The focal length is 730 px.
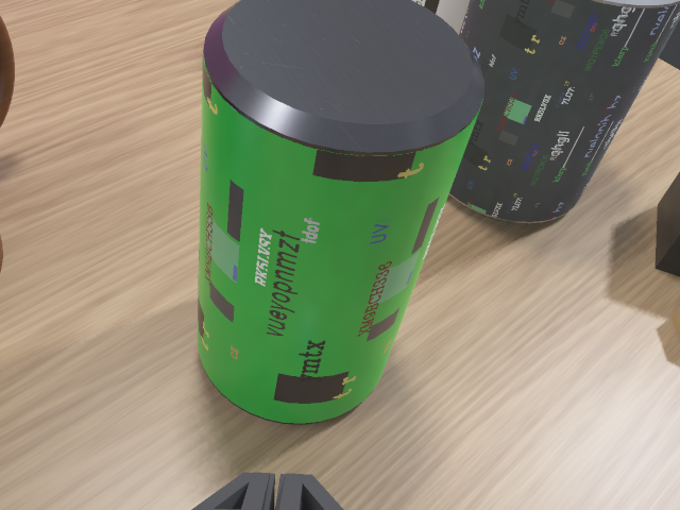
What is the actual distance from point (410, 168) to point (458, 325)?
13.1 centimetres

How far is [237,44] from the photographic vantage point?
16.0 cm

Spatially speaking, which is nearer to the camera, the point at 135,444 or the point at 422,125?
the point at 422,125

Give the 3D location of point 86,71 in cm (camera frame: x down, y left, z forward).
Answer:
(-8.7, 12.0, 34.1)

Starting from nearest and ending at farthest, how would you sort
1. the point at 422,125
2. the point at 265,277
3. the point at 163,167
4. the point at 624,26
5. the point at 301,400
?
the point at 422,125, the point at 265,277, the point at 301,400, the point at 624,26, the point at 163,167

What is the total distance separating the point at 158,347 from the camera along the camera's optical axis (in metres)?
0.248

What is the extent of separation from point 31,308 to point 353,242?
13.8 centimetres

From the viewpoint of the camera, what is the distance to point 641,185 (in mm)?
349

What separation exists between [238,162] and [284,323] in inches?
1.99

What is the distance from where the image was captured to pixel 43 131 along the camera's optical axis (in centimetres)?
31.0

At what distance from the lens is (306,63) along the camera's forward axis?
0.523ft

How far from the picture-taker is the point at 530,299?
11.40 inches

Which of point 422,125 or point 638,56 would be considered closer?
point 422,125

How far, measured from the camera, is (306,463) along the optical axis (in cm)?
22.8

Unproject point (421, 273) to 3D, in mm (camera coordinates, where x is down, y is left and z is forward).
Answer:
(7, -32, 289)

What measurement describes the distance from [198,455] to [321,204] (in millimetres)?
105

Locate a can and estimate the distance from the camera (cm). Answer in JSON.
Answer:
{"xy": [321, 192], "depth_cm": 15.7}

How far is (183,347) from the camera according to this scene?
0.249 metres
